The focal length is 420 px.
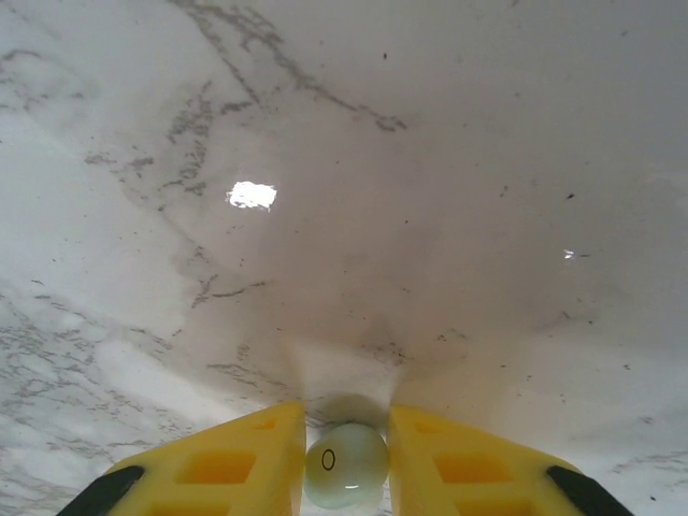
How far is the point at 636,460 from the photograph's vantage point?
0.085 m

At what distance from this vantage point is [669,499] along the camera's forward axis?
0.295ft

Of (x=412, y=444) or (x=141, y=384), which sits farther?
(x=141, y=384)

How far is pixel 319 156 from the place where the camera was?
0.062 m

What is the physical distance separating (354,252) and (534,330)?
0.112 ft

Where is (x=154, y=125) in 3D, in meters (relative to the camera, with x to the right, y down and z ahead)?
(-0.029, -0.020, 0.064)

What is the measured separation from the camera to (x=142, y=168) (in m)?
0.069

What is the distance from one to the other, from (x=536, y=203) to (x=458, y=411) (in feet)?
0.158

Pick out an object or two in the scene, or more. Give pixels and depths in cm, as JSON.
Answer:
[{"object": "mint green earbud", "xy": [346, 466], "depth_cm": 8.5}]

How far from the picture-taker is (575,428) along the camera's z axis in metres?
0.083

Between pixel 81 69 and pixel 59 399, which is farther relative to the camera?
pixel 59 399

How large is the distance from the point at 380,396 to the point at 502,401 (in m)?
0.025

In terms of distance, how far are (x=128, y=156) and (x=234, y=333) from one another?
39mm

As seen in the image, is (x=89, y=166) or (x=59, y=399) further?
(x=59, y=399)

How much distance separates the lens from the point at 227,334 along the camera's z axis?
0.087 metres

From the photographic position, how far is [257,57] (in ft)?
0.184

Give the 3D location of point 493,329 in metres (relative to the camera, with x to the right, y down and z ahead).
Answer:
(0.026, 0.013, 0.074)

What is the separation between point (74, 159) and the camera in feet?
0.230
